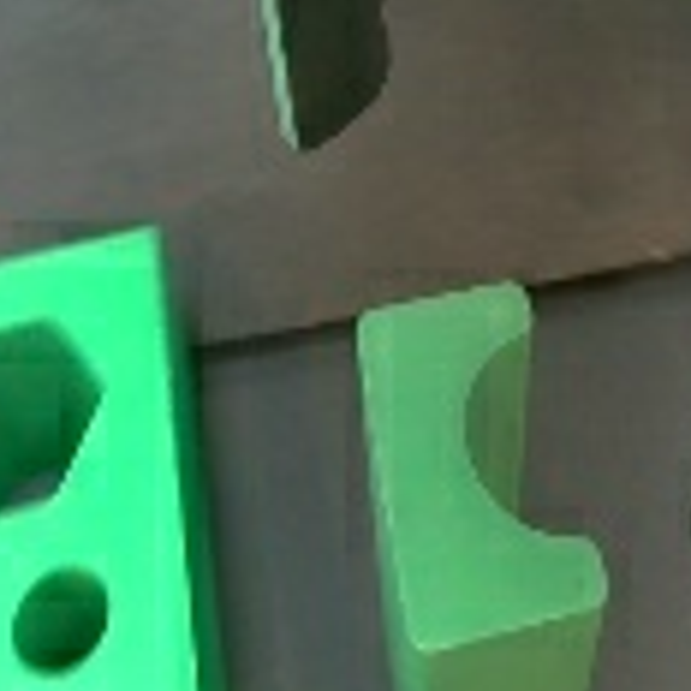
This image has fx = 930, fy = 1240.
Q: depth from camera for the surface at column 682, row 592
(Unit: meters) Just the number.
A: 0.262
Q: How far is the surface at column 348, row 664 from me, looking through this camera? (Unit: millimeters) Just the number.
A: 262
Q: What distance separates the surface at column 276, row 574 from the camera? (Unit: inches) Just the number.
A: 11.0
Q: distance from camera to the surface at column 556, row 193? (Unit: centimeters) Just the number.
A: 31.4
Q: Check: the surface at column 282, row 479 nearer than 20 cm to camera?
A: no
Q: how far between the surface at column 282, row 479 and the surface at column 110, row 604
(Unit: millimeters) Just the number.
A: 78
